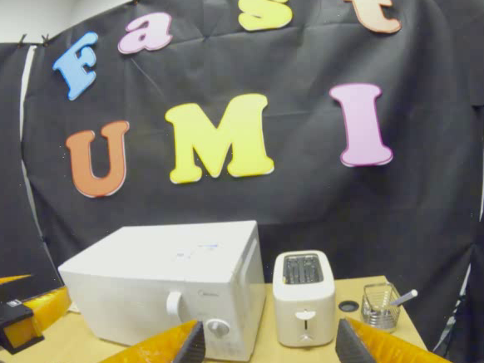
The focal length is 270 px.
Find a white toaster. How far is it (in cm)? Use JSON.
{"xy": [303, 280], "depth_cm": 52.8}
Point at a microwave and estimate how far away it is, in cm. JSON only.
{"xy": [162, 276], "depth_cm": 42.1}
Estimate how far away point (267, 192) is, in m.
0.868
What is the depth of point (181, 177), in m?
0.892
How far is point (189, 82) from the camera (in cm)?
79.4
